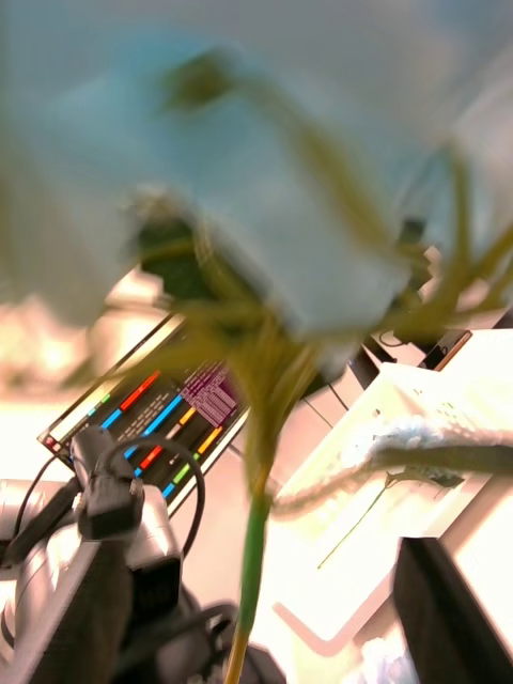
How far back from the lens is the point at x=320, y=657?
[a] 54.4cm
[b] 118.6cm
[a]

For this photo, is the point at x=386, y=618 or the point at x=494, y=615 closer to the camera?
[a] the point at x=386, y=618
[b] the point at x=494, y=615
[b]

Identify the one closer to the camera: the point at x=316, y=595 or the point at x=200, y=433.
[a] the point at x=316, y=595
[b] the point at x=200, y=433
[a]

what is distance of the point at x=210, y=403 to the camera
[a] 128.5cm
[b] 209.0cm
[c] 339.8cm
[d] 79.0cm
[b]

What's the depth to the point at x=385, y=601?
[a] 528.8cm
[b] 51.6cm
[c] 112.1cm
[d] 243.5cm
[b]

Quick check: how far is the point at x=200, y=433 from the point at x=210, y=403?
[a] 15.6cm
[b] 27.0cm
[a]

